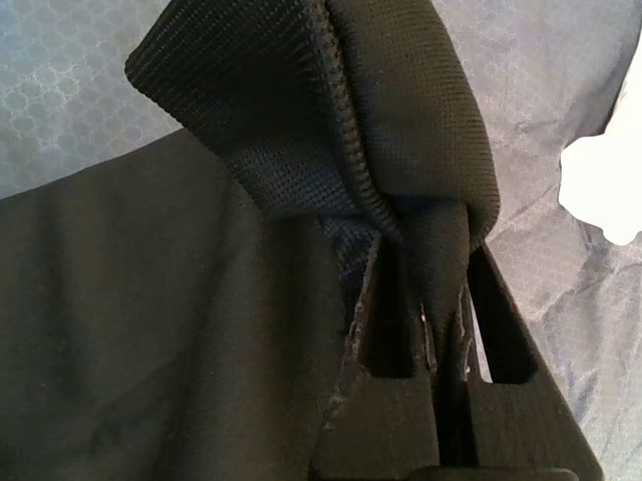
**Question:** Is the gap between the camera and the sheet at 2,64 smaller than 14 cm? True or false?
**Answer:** false

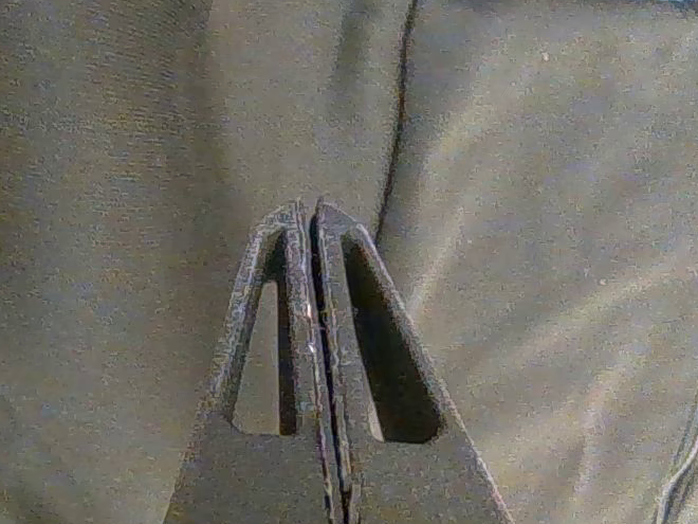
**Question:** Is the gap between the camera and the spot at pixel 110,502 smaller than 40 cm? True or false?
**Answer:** true

